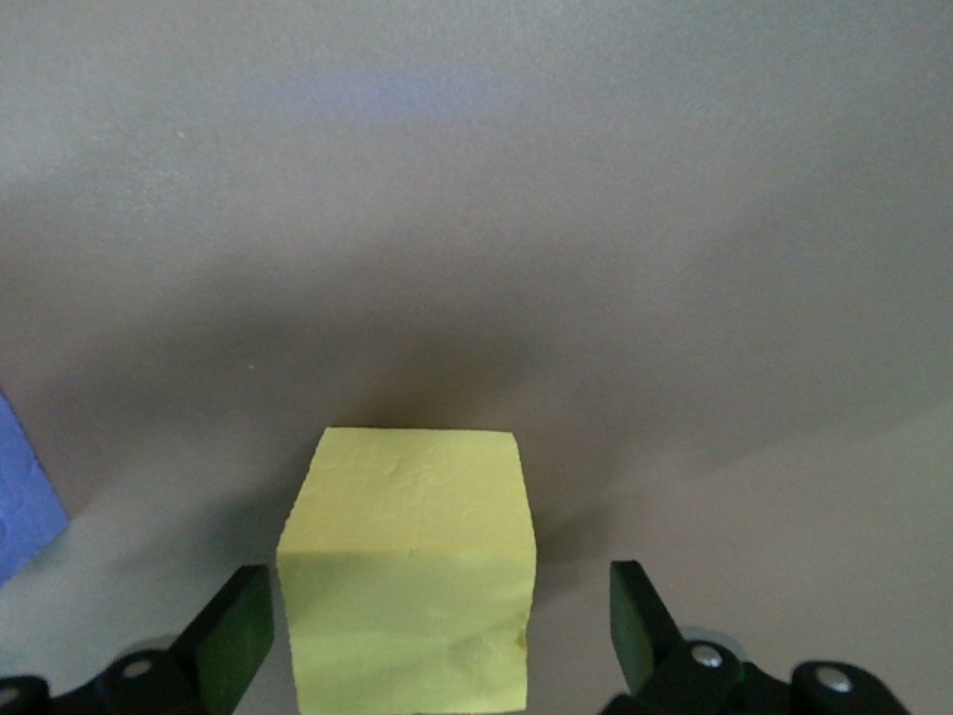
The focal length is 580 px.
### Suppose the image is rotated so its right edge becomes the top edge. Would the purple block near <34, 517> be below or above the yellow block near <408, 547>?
below

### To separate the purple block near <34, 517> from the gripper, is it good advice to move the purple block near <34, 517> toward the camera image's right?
no

